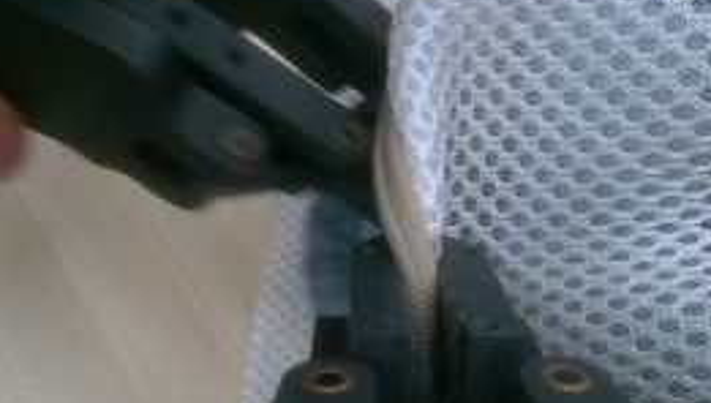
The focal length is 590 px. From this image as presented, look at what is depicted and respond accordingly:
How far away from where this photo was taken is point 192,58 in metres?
0.09

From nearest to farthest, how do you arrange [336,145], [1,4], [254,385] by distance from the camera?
1. [1,4]
2. [336,145]
3. [254,385]

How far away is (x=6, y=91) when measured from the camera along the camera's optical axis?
86mm

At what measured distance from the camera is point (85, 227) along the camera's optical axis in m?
0.19

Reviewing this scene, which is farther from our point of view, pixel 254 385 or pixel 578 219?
pixel 254 385

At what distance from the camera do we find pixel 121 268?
0.18 metres

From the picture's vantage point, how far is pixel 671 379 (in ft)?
0.35

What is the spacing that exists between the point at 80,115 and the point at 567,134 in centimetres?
8.7

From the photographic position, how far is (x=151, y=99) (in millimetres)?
85

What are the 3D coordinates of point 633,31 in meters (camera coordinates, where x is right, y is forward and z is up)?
(0.049, 0.107, 0.030)

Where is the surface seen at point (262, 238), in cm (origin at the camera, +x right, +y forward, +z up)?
(-2.8, 18.1, -1.1)

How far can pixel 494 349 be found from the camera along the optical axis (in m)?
0.07

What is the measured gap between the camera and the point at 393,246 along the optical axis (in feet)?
0.31

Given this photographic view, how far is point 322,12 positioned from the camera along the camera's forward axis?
0.12 meters

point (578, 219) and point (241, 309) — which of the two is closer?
point (578, 219)

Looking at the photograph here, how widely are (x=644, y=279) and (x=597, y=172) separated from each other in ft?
0.07

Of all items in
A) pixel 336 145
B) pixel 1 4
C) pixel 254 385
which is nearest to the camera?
pixel 1 4

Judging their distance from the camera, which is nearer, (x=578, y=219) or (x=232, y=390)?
(x=578, y=219)

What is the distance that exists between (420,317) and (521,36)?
0.06 meters

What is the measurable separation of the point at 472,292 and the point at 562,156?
48 millimetres

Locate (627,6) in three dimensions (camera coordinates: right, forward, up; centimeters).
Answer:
(5.0, 11.0, 3.5)

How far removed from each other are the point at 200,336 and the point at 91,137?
0.305ft

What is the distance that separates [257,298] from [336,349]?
3.82 inches
